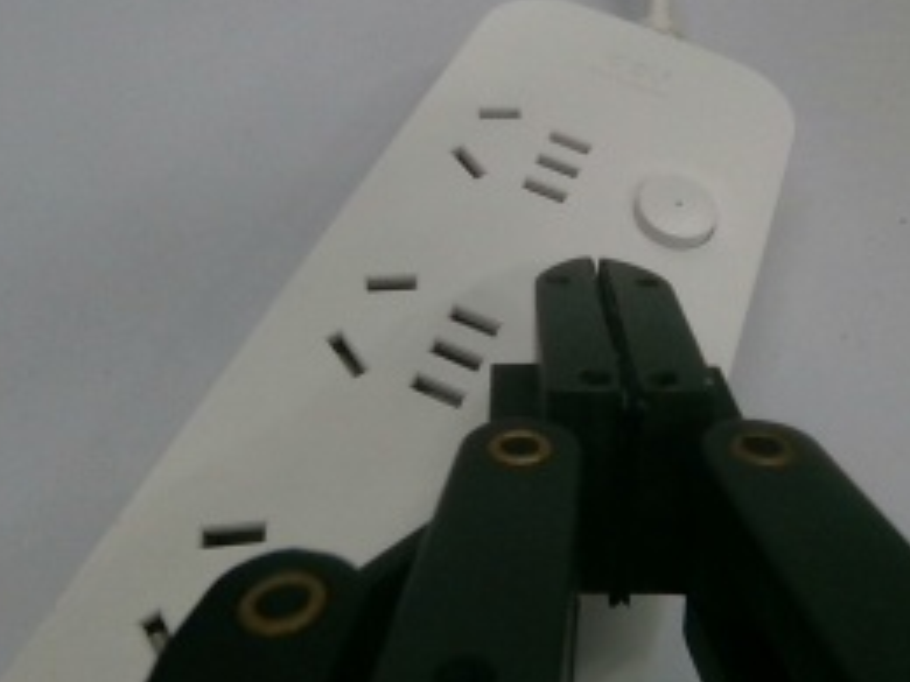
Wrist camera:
Would tapping the power strip from the left move it closer to the middle of the image? no
Suppose I mirror this picture across its vertical axis. Would the round button @ x=673, y=204 then appear on the right or left? left
